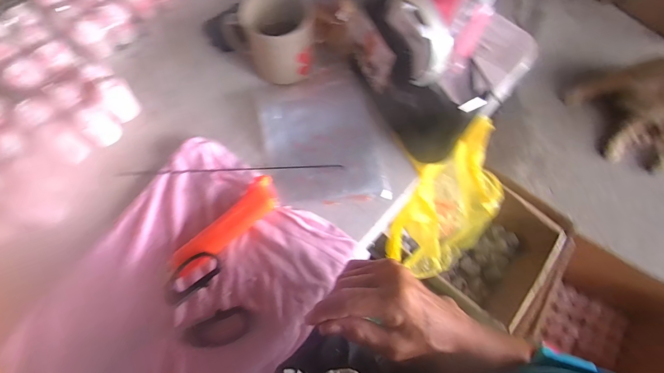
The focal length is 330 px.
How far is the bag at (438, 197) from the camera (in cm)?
41.5
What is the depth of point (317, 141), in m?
0.37
